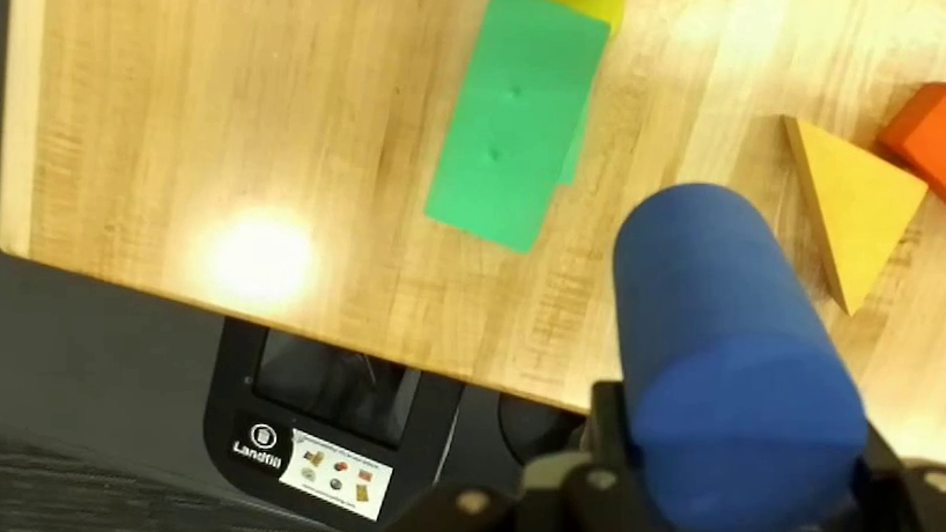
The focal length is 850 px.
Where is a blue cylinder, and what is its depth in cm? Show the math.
Position in the image: (729, 360)
Endpoints: (624, 392), (825, 329)
Span in pixels = √((825 − 624)² + (392 − 329)²) = 211 px
Physical span ≈ 3.6 cm
Distance from the camera = focal length × physical span ÷ span in pixels = 850 × 3.6 ÷ 211 = 14.5 cm
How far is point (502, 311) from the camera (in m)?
0.479
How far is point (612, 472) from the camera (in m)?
0.127
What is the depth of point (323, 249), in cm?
47.7
